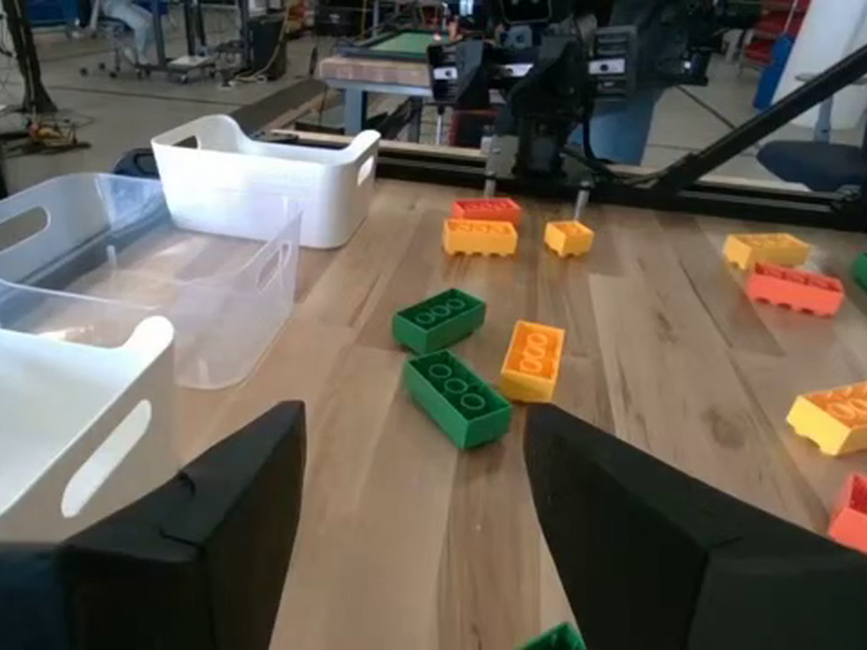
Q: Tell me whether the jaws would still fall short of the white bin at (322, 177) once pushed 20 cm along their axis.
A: Yes
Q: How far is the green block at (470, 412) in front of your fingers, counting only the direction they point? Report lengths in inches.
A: Approximately 7.3 in
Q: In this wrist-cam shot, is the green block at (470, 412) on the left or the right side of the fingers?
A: Right
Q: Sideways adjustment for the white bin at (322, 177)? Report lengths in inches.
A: Left by 2.2 in
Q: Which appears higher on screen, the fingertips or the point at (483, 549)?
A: The fingertips
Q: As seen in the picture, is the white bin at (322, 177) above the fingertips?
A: Yes
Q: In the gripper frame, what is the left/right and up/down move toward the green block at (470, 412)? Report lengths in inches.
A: Right by 1.7 in and down by 3.7 in
